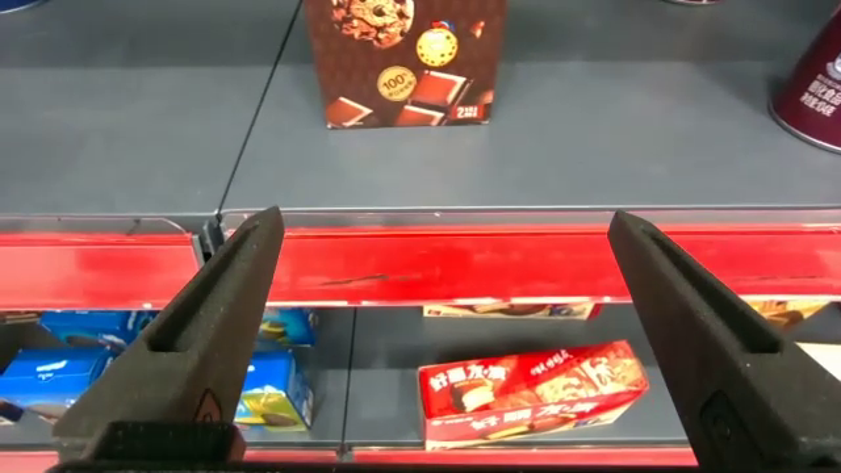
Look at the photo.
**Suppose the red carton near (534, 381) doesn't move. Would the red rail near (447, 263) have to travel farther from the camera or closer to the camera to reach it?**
farther

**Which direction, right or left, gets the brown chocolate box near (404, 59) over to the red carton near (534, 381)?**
right

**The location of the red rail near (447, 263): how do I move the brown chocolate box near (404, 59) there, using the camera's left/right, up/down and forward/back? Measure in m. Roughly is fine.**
right: 0.02, then down: 0.10, then back: 0.00

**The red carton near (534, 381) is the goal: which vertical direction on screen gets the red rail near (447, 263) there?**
down

